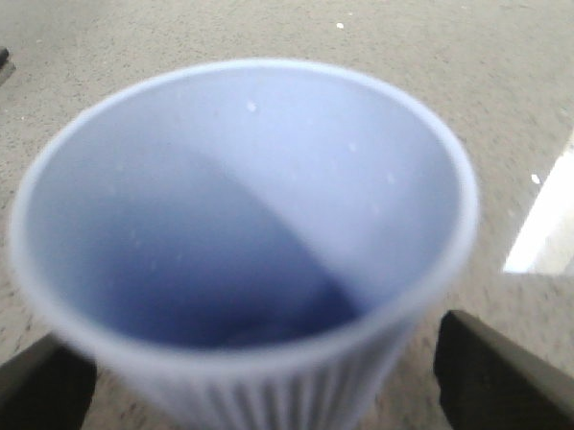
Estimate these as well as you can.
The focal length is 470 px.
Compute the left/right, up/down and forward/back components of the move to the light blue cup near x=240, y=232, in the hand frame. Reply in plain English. The move is 0.9cm to the left, 1.7cm up and 3.4cm forward.
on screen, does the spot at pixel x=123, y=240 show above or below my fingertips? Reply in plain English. In the photo, the spot at pixel x=123, y=240 is above the fingertips.
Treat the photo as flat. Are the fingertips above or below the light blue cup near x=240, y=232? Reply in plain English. In the photo, the fingertips are below the light blue cup near x=240, y=232.
